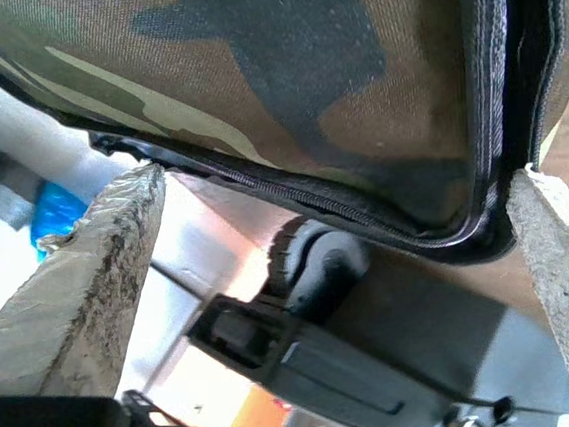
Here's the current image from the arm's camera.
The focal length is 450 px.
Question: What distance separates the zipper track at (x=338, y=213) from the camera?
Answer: 0.207 meters.

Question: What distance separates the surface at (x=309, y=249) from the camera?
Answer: 0.595 meters.

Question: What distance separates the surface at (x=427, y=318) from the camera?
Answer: 0.494 meters.

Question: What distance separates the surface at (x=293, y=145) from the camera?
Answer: 0.183 meters.

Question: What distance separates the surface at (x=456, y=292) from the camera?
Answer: 0.512 meters.

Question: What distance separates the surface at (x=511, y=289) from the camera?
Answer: 0.488 meters.

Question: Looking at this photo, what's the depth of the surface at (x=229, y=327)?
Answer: 0.554 meters.

